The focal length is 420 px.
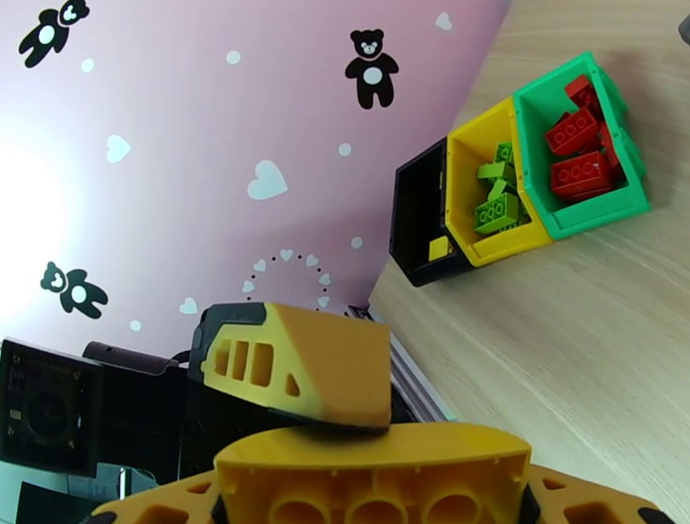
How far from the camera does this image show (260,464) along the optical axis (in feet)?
0.226

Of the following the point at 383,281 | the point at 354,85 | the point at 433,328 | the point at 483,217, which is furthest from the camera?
the point at 383,281

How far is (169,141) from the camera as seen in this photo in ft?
2.006

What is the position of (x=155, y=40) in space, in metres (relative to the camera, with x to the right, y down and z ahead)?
(-0.305, -0.354, 0.535)

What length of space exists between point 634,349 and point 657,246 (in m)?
0.103

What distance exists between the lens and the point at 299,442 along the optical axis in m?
0.080

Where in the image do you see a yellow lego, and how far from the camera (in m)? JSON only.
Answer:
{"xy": [372, 470], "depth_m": 0.070}

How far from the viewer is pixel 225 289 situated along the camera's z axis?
0.741m

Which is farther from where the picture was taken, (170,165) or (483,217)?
(170,165)

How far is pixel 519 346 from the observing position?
44.1cm

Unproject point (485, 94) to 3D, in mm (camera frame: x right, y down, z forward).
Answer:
(227, -279, 622)

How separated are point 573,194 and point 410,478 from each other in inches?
16.15

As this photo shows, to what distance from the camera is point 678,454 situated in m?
0.234

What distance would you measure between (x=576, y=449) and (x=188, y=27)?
764mm

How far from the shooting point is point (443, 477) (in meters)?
0.070

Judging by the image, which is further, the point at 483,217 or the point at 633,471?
the point at 483,217

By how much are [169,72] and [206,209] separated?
244mm

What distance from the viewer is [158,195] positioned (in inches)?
25.16
